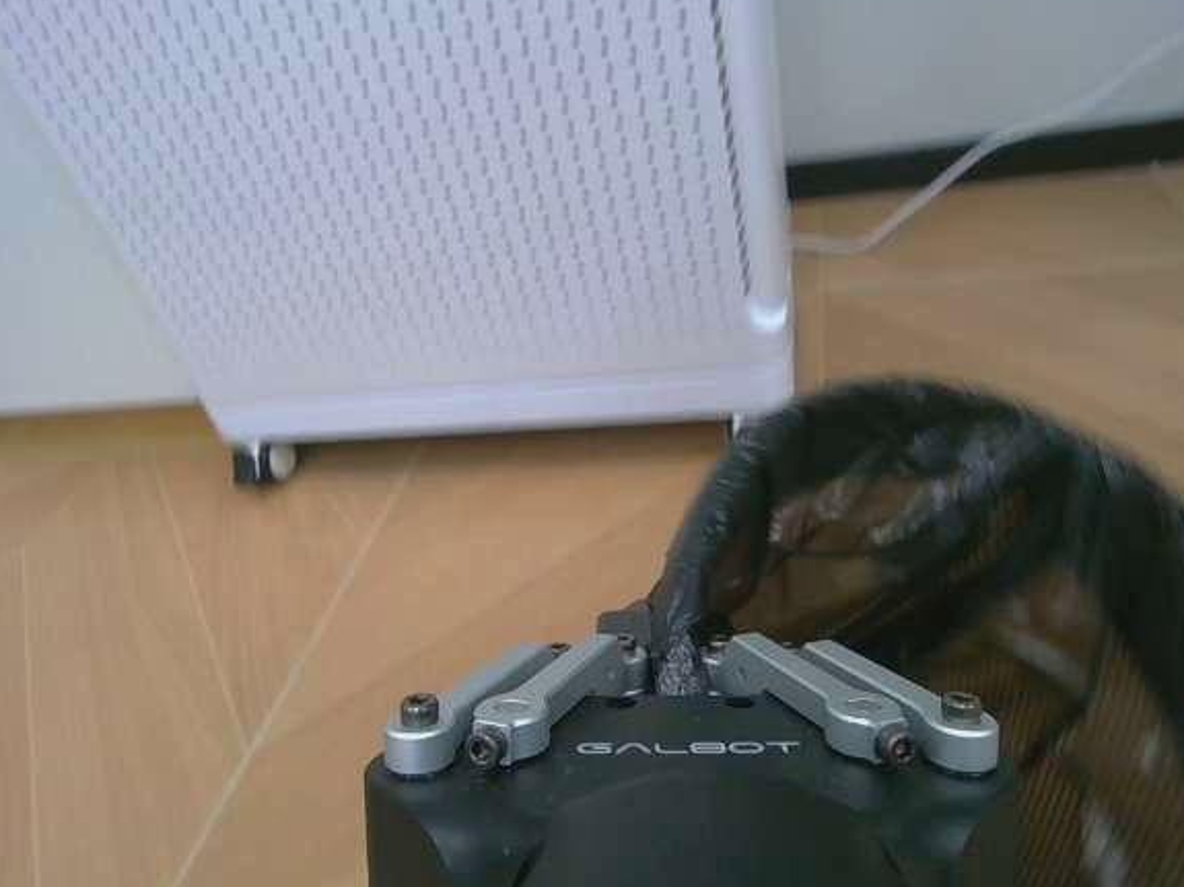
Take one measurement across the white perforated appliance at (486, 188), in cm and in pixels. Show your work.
Real span ≈ 54.5 cm
Edge pixels: (83, 188), (781, 188)
Apparent span = 781 − 83 = 698 px
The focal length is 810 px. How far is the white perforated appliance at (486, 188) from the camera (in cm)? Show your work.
Distance = focal length × real span / apparent span = 810 × 54.5 / 698 = 63.2 cm
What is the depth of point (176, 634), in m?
0.683
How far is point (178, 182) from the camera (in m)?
0.620
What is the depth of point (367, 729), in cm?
57.4
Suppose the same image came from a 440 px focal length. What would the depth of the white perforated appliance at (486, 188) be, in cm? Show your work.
Distance = focal length × real span / apparent span = 440 × 54.5 / 698 = 34.4 cm
